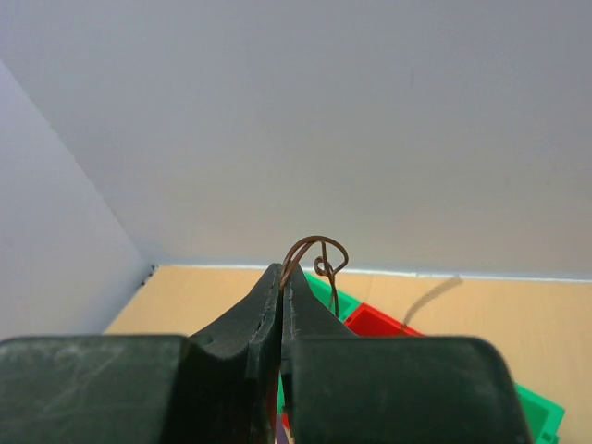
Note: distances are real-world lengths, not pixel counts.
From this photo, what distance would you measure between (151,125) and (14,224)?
29.0cm

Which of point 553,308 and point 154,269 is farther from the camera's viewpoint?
point 154,269

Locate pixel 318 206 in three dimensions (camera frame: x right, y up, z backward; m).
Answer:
(0.034, 0.030, -0.604)

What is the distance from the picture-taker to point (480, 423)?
0.029 metres

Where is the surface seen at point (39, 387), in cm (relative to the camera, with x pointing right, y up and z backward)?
(-2.2, -1.4, -3.1)

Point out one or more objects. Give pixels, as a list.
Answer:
- dark brown wire strand (321, 252)

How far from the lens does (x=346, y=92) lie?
1.525 feet

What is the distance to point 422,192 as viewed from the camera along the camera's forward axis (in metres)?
0.522

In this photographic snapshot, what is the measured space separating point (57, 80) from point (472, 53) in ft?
2.074

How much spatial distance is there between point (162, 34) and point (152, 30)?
0.015 metres

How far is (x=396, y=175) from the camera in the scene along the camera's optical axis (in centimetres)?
51.8

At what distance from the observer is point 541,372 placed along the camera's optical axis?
441mm

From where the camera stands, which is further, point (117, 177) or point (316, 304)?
point (117, 177)

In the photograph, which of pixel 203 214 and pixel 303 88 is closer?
pixel 303 88

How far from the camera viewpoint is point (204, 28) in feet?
1.537

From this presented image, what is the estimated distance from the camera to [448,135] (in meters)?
0.456

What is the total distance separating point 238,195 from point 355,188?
21.5cm

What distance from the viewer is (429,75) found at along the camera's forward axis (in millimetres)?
419
